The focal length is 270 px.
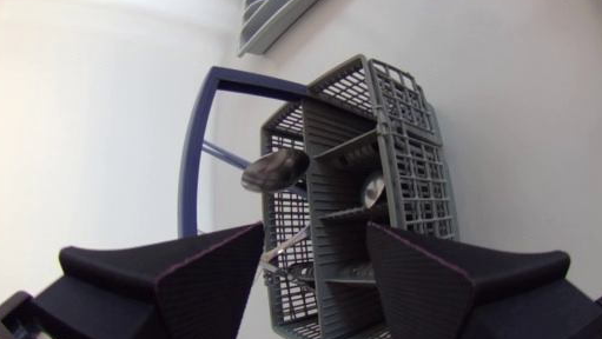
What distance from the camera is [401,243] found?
0.08 meters

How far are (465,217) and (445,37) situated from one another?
19.3 centimetres

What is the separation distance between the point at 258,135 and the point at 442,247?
0.51 m

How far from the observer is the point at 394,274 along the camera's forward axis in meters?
0.09

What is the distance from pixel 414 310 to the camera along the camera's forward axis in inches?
2.72

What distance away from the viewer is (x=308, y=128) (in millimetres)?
229

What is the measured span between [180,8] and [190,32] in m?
0.13

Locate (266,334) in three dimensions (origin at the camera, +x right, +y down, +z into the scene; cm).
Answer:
(-7.0, 32.4, 44.9)

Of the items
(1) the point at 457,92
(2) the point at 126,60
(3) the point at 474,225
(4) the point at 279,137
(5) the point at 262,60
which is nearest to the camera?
(3) the point at 474,225

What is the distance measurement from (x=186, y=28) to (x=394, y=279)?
1.03 m

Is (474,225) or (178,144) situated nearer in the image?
(474,225)

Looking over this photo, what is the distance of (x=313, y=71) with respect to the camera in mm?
424

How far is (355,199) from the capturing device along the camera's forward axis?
0.765 ft

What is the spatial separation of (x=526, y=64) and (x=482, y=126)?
7.8cm

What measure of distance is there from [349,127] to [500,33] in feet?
0.63

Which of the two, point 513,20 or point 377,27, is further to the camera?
point 377,27

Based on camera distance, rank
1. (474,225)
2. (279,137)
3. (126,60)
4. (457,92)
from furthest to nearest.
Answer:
(126,60)
(279,137)
(457,92)
(474,225)

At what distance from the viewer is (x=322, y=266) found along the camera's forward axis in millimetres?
194

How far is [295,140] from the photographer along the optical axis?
0.990 feet

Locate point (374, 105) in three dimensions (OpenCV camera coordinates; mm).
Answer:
(49, -43, 171)

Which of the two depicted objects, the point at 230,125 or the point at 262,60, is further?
the point at 230,125

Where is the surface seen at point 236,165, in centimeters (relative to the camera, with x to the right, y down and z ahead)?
(-6.3, -0.4, 25.6)

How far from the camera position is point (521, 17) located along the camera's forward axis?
0.16 meters
